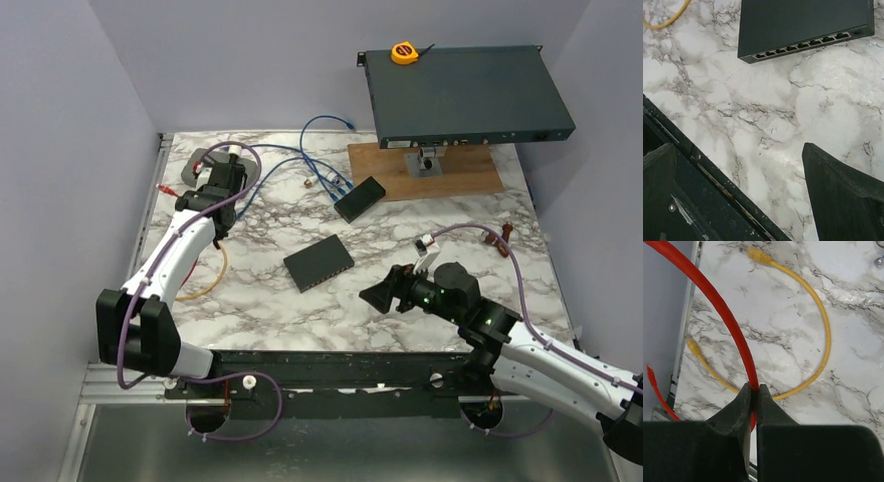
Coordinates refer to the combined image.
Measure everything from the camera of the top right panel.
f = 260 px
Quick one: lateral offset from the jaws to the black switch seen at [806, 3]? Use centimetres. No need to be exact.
Roughly 7 centimetres to the right.
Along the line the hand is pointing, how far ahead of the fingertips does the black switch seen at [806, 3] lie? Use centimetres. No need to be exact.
19 centimetres from the fingertips.
